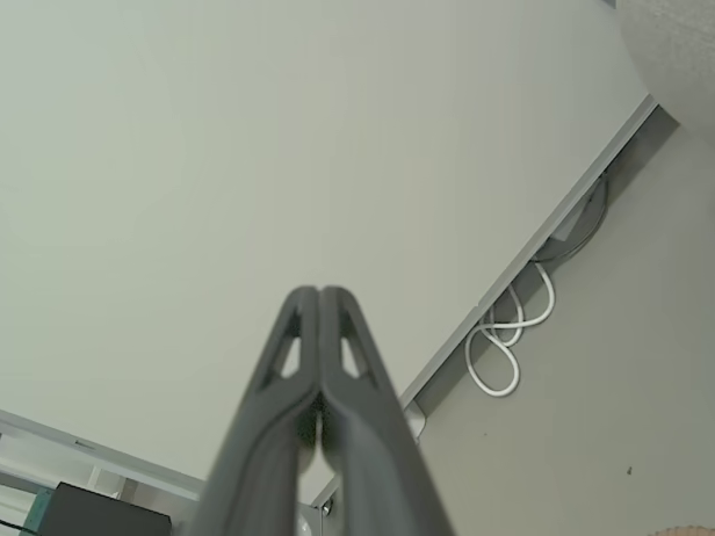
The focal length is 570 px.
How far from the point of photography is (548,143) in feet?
2.44

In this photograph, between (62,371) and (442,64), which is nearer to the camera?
(442,64)

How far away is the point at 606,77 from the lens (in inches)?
27.94

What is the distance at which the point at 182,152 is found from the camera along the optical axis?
2.280 ft

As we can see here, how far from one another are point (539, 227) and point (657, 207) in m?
0.15

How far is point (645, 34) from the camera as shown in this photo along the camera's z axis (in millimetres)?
375

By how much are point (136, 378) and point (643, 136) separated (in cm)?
82.9

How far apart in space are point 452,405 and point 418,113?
484 millimetres

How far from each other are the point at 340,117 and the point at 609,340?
430 millimetres

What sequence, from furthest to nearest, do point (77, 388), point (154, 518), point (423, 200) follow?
point (154, 518) → point (77, 388) → point (423, 200)

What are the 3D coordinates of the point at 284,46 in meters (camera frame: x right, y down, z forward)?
(-0.084, -0.252, 0.648)

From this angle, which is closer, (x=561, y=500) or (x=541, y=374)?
(x=561, y=500)

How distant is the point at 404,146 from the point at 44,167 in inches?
17.69

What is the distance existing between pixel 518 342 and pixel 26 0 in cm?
77.1

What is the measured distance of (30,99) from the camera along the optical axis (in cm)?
64.3

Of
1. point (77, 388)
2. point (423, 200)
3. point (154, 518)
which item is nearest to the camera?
point (423, 200)

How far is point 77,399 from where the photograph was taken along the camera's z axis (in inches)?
34.40

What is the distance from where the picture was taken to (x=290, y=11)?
2.068ft

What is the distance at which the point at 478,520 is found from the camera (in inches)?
30.48

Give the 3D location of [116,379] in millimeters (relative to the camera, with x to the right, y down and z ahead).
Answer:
(-376, 175, 860)

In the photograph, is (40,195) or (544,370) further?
(544,370)

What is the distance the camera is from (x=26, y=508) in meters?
2.02

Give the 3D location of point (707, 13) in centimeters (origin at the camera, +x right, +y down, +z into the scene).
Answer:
(18.3, -13.3, 30.4)
